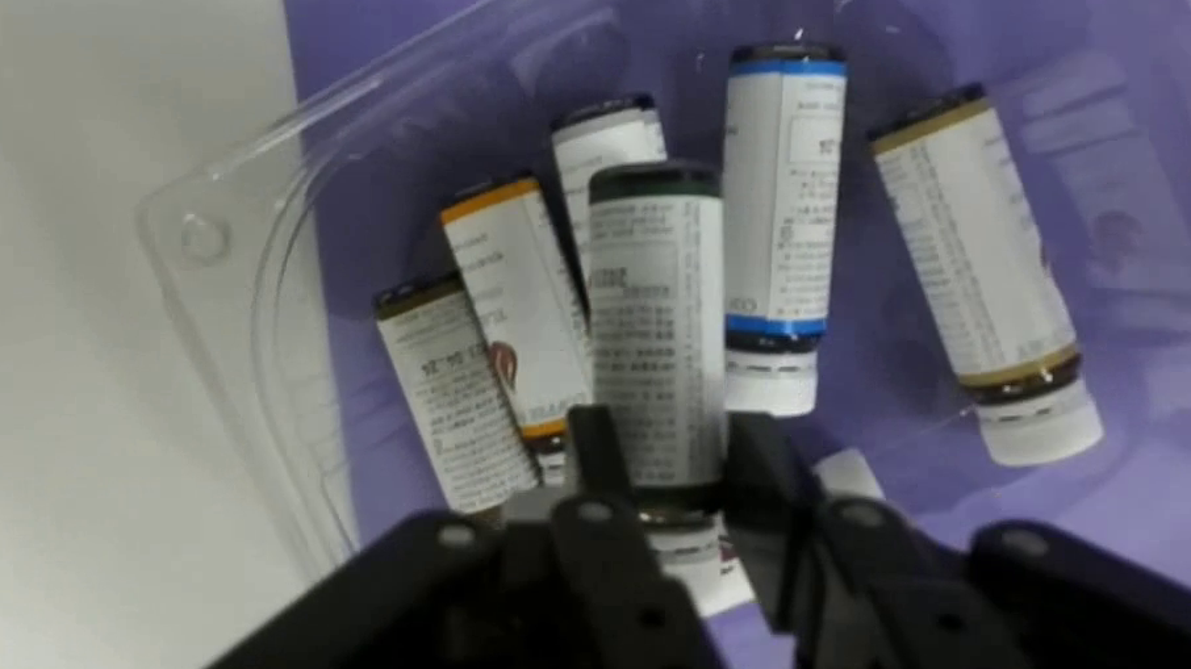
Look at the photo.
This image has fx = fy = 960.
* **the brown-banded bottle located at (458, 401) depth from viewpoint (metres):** 0.222
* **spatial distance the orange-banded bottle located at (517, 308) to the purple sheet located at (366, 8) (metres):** 0.087
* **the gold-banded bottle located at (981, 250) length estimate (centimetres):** 7.5
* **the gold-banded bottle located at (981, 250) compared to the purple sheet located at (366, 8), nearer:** gold-banded bottle
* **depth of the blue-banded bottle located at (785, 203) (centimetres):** 20.0
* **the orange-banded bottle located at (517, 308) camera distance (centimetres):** 21.5
